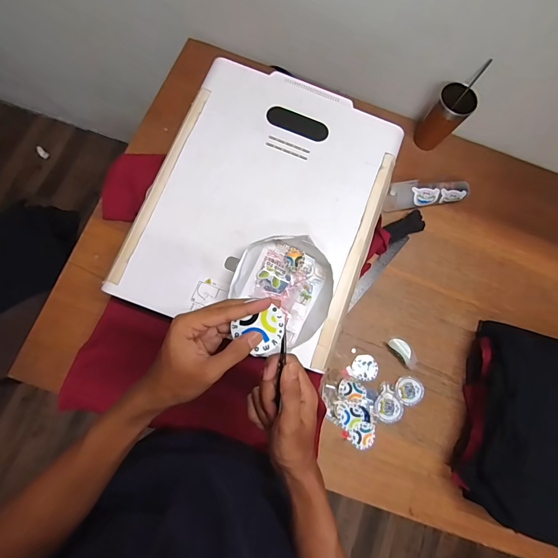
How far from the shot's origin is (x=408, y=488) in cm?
69.9

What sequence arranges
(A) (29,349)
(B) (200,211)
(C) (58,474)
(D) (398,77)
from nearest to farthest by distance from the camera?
1. (C) (58,474)
2. (B) (200,211)
3. (A) (29,349)
4. (D) (398,77)

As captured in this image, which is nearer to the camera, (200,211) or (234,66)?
(200,211)

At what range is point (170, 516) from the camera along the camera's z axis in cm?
34.5

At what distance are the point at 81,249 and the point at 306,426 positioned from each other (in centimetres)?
61.1

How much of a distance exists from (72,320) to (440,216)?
2.813ft

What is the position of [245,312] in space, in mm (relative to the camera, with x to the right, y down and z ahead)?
(-34, 34, 349)

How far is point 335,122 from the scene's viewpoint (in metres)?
0.660

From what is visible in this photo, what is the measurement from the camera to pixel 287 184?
0.629 metres

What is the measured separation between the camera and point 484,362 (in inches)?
27.23

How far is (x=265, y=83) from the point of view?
26.38 inches

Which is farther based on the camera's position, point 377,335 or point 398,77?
point 398,77

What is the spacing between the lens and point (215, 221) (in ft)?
1.961

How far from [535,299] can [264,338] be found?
739 millimetres

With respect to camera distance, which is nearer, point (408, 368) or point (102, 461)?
point (102, 461)

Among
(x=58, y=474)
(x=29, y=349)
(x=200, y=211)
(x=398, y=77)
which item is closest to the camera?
(x=58, y=474)

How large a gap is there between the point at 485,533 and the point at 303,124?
0.891 meters

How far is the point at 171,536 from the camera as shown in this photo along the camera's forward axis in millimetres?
316

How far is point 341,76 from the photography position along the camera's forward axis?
1048 mm

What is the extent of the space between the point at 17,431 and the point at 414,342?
1535mm

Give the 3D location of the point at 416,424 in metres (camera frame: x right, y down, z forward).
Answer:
(0.290, 0.307, 0.721)

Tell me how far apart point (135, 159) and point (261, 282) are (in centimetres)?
45.4

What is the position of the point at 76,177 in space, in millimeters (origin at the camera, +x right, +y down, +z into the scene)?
(-964, -482, 1624)
